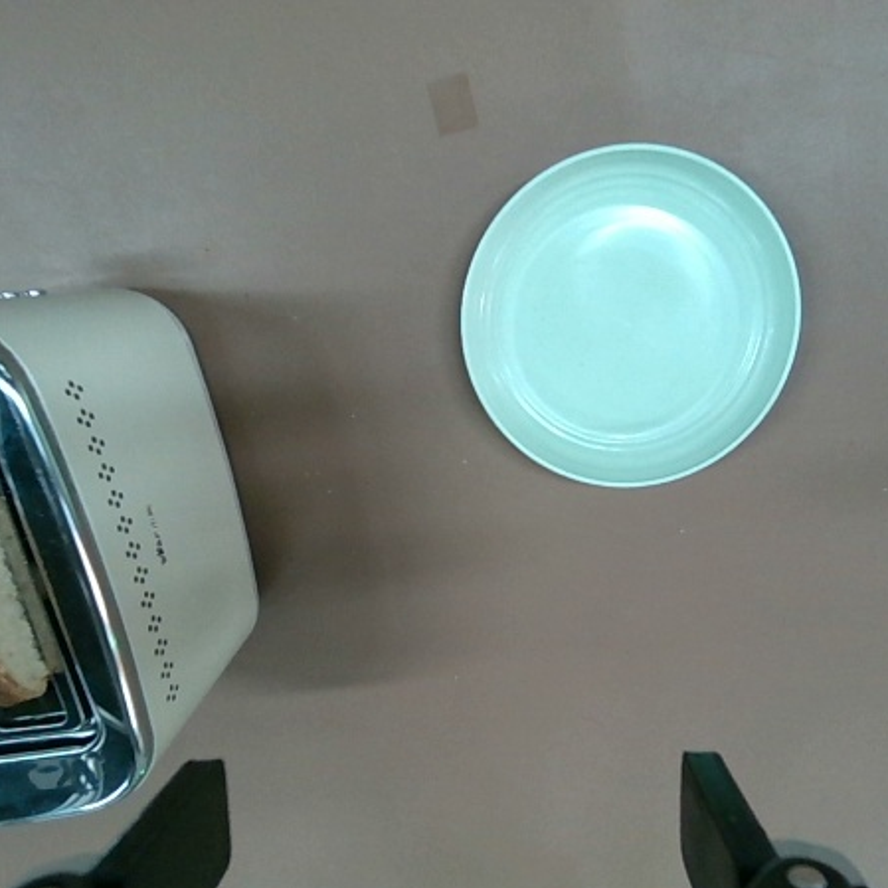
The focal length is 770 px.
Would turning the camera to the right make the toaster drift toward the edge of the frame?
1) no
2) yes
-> 2
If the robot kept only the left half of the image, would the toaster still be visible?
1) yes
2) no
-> 1
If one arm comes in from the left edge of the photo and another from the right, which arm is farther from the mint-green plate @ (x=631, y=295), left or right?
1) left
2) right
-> 1
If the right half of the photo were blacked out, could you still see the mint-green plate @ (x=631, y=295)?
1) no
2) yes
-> 1
